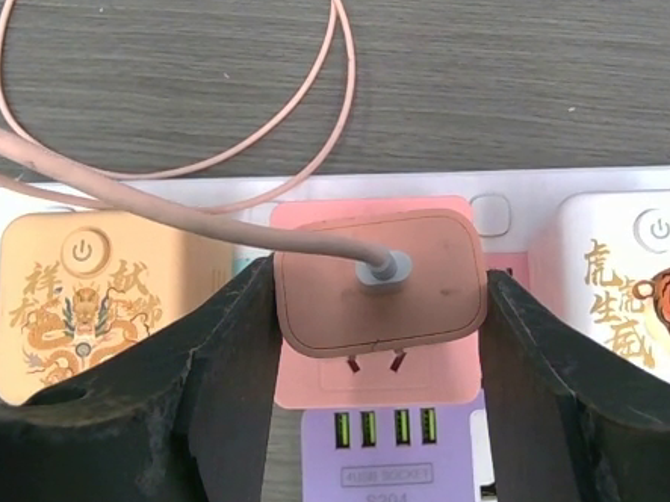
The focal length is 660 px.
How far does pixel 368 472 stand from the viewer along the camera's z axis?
0.237 m

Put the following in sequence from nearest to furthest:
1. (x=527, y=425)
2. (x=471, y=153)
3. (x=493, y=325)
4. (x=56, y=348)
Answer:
(x=527, y=425) → (x=493, y=325) → (x=56, y=348) → (x=471, y=153)

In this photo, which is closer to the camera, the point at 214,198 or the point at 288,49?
the point at 214,198

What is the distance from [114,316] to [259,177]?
3.42 inches

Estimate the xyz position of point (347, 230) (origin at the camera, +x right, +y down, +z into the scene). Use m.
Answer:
(0.003, -0.004, 0.133)

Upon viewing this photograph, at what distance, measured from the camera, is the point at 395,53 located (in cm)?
28.8

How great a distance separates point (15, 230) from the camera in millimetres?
201

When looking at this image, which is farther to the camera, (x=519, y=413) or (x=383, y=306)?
(x=383, y=306)

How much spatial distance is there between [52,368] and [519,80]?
0.696 ft

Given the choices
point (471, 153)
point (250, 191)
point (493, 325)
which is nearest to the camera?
point (493, 325)

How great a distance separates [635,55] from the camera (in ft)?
0.904

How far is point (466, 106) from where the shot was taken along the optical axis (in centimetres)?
28.1

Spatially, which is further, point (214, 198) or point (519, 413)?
point (214, 198)

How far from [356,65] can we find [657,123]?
135 mm

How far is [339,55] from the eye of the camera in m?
0.291

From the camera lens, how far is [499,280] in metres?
0.132

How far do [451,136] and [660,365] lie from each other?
0.139 m

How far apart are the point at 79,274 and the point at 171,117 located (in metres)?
0.120

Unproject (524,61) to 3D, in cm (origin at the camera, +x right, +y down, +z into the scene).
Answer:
(8.5, -8.5, 28.1)

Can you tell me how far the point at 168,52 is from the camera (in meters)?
0.300

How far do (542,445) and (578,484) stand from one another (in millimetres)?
16

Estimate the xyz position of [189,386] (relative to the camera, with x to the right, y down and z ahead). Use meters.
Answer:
(-0.018, 0.017, 0.087)

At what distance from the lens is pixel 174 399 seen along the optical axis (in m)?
0.082
